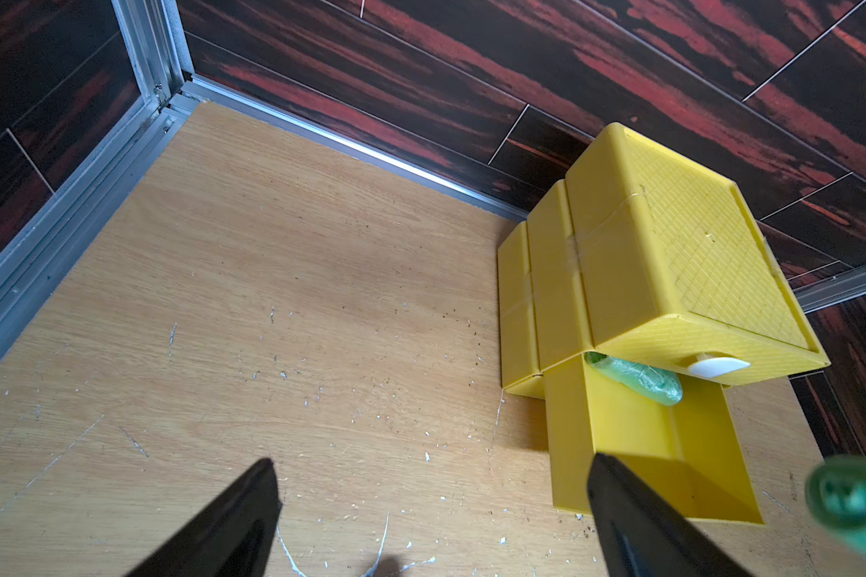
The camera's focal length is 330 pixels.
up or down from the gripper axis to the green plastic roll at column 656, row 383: down
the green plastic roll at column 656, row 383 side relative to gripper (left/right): right
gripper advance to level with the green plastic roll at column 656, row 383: 19.6 cm
